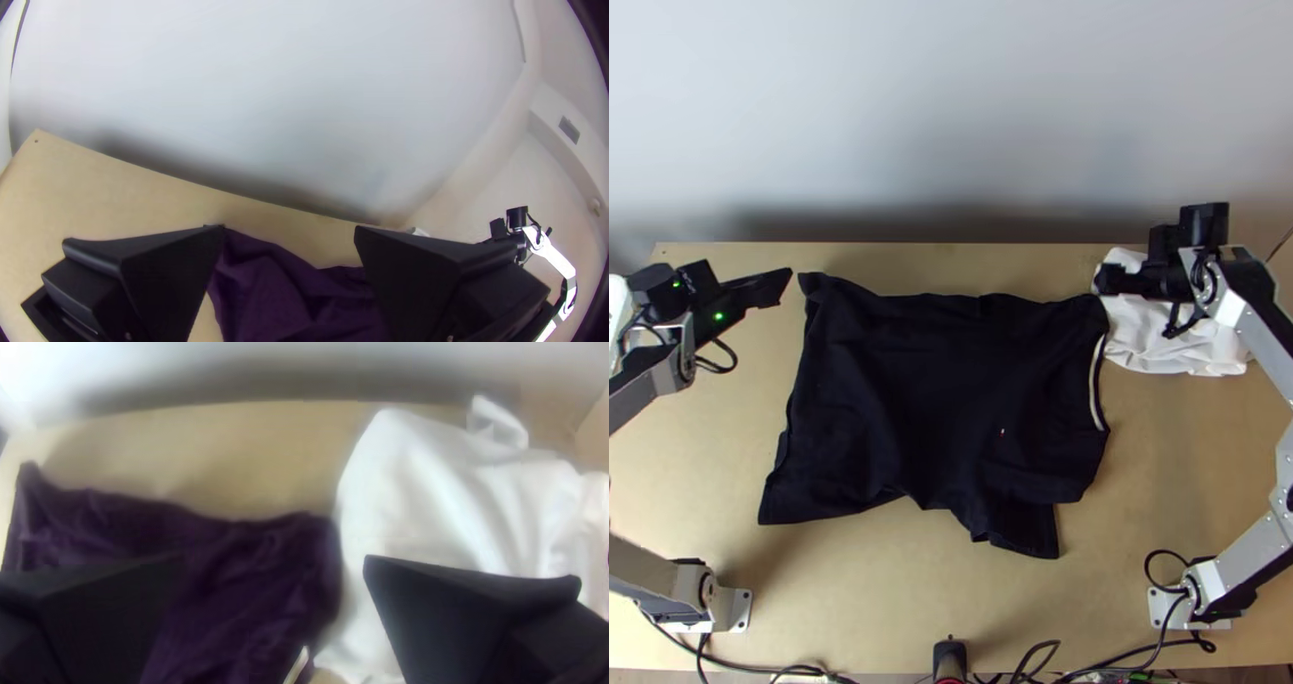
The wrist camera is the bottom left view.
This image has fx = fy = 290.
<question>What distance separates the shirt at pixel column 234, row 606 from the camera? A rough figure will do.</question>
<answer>23cm.</answer>
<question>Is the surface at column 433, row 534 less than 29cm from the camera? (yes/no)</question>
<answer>Yes.</answer>
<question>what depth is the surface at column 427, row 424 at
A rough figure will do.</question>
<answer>22cm.</answer>
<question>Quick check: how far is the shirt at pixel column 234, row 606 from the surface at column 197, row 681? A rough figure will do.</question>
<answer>8cm.</answer>
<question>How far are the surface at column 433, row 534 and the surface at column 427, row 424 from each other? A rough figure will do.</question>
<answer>9cm.</answer>
